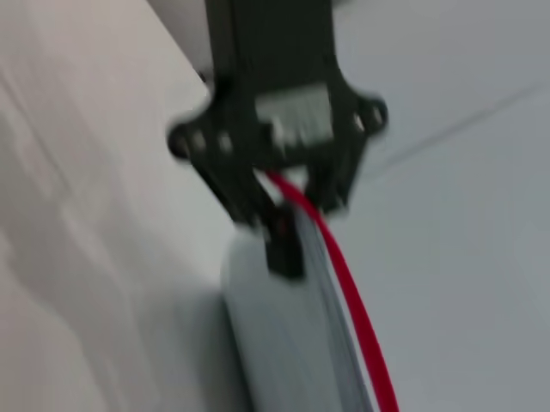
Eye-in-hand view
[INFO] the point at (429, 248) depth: 0.513 metres
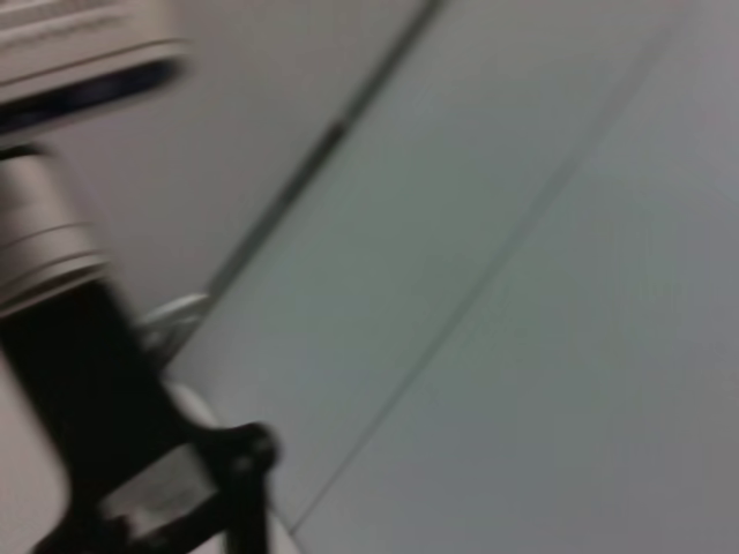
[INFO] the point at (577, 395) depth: 0.532 metres
